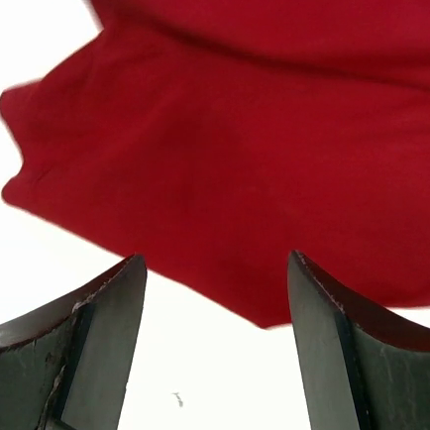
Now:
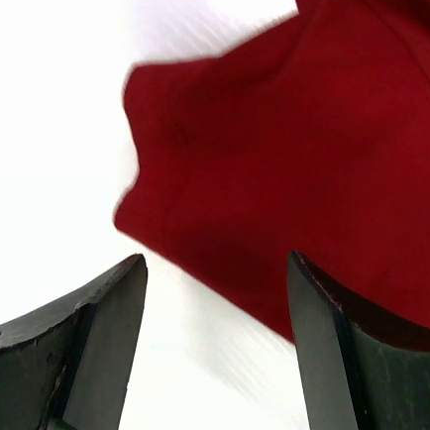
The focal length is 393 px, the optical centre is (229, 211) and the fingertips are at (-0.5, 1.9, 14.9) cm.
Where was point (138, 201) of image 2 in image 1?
[25, 182]
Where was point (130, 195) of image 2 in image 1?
[17, 177]
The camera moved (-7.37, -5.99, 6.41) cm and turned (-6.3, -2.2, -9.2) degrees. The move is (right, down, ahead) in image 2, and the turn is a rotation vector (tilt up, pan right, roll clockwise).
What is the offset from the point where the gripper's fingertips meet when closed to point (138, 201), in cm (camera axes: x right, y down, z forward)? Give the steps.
Same point in image 1: (25, 182)
Lens distortion: small
Without the rotation = (25, 182) rotated by (6.3, 2.2, 9.2) degrees = (51, 108)
Parallax in y = 108 - 201 = -93 px
Pixels from centre = 108 - 211 = -103 px
Depth = (focal length * move down - pixels from centre * move ahead) / parallax = (393 * (-5.99) - (-103) * 6.41) / (-93) = (-2354.07 - (-660.23)) / (-93) = -1693.84 / (-93) = 18.2 cm
Right of the camera = (x - centre x) * depth / focal length = (138 - 229) * 18.2 / 393 = -4.2 cm
Down from the camera = (y - centre y) * depth / focal length = (201 - 211) * 18.2 / 393 = -0.5 cm
Offset = (right, down, depth) - fingertips = (-4.2, -0.5, 18.2) - (-0.5, 1.9, 14.9) = (-3.7, -2.4, 3.3) cm
Would the fingertips close on that exact spot? no
